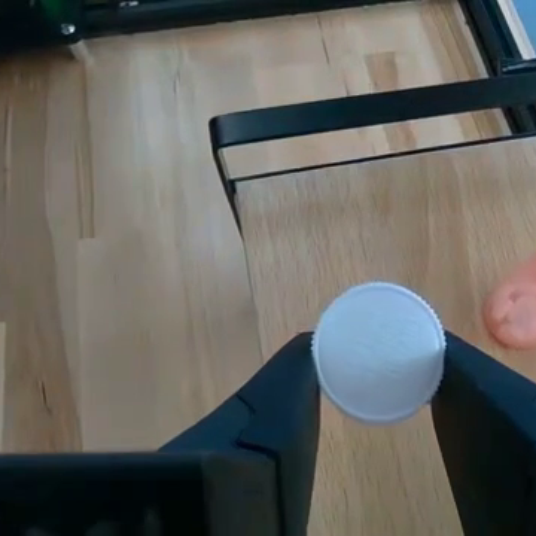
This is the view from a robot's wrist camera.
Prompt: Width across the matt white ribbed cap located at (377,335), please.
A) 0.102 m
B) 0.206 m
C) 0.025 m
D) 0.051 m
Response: C

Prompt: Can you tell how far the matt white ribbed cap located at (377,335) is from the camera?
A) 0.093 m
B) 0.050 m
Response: A

